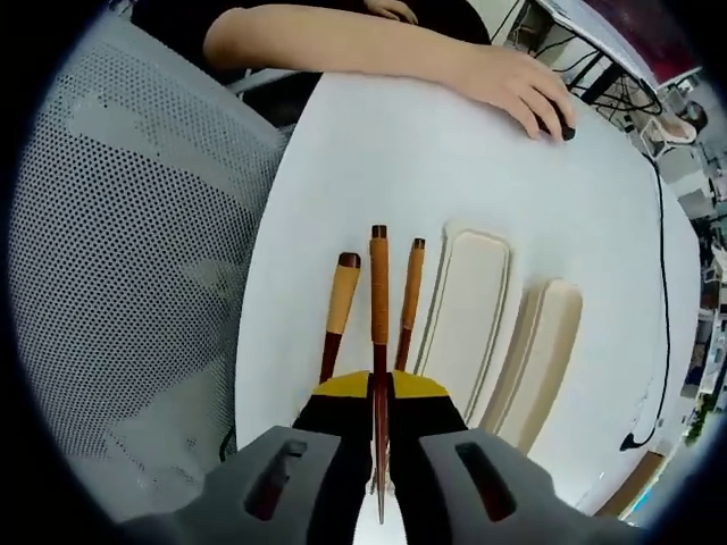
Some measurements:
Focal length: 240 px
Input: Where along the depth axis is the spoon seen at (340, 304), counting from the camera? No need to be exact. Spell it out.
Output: Sixteen centimetres.
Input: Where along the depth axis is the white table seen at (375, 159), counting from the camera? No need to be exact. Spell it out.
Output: Seventeen centimetres.
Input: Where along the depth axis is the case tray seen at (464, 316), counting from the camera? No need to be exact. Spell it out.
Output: Sixteen centimetres.
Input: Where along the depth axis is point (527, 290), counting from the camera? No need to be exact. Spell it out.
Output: Sixteen centimetres.
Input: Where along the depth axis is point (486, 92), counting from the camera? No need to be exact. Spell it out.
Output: Sixteen centimetres.
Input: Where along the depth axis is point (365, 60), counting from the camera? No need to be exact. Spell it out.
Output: Seventeen centimetres.
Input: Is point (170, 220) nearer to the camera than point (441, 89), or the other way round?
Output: Point (170, 220).
